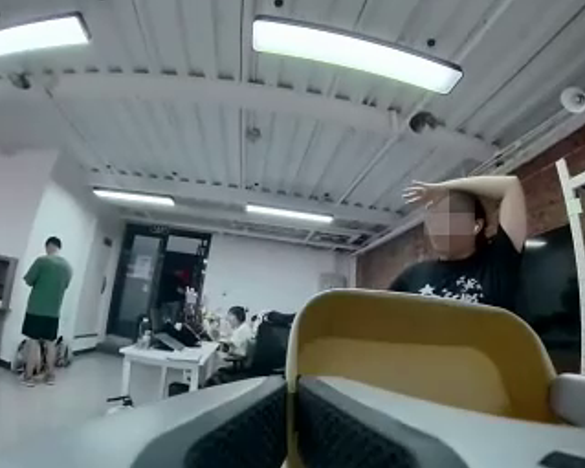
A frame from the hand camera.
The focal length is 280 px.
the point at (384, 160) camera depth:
2.99 m
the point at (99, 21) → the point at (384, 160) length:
2.93 m
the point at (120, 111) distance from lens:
2.43 m
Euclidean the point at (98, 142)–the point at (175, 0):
2.32 m
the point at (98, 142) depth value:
2.96 m
